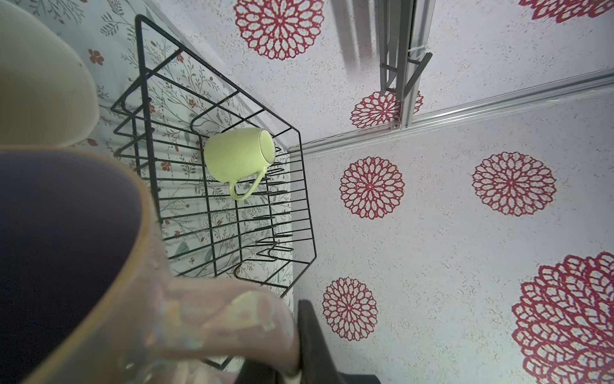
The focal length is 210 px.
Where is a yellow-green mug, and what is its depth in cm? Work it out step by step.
Location: (240, 151)
Opposite edges: (216, 179), (267, 131)
Apparent size = sqrt((267 - 216)**2 + (179 - 131)**2) = 70 px
True size ~ 12.0 cm
Depth = focal length * true size / apparent size = 210 * 12.0 / 70 = 36.0 cm
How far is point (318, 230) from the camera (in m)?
0.79
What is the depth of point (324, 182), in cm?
82.1
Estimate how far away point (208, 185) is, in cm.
41.1
